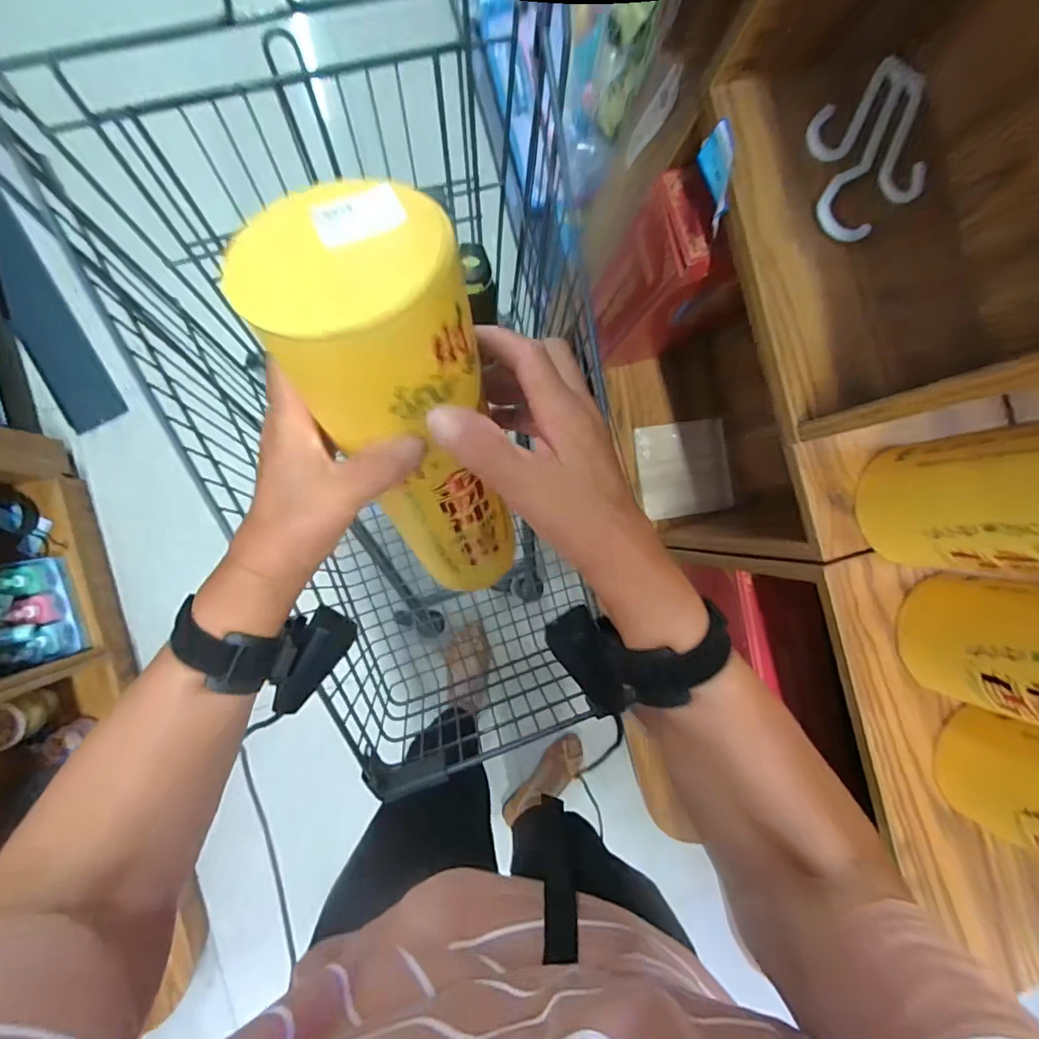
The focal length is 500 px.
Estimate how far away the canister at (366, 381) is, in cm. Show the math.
Opposite edges: (250, 218), (510, 569)
Physical size ≈ 28.8 cm
Size in pixels = √((510 − 250)² + (569 − 218)²) = 437 px
Depth = focal length × physical size ÷ size in pixels = 500 × 28.8 ÷ 437 = 33.0 cm
